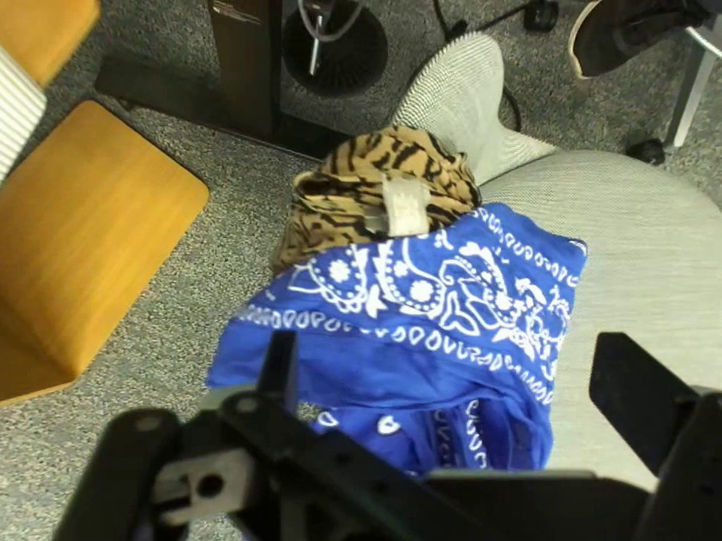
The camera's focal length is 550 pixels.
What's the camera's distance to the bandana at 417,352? 11.2 in
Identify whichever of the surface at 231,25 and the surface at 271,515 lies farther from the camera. The surface at 231,25
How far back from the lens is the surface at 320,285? 11.3 in
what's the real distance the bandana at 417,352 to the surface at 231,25 22.9 in
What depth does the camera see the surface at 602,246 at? 27.0 in
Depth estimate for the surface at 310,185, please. 11.6 in
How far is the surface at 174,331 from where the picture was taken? 42.3 in
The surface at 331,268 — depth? 11.1 in
